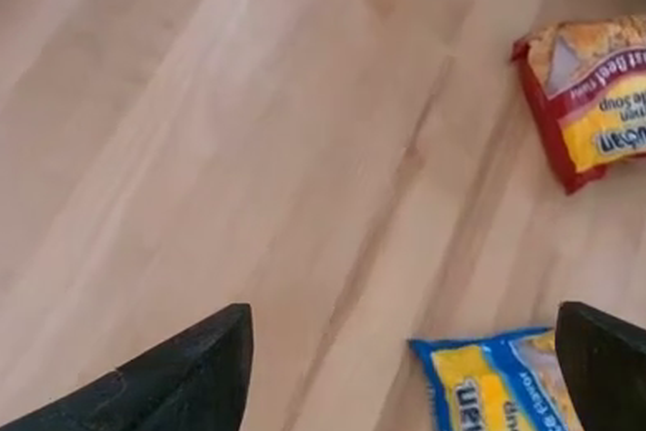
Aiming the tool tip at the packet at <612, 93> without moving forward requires 151 mm right and 26 mm up.
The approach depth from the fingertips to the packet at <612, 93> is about 260 mm.
